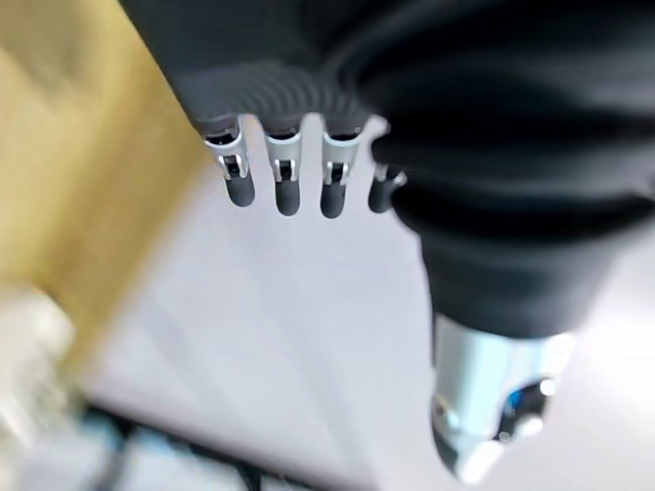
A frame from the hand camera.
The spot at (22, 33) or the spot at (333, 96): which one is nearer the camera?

the spot at (333, 96)

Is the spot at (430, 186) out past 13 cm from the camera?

no

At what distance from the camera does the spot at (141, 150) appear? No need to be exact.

23 cm

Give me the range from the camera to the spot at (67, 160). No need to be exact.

21 cm

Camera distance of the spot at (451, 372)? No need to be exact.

9 cm

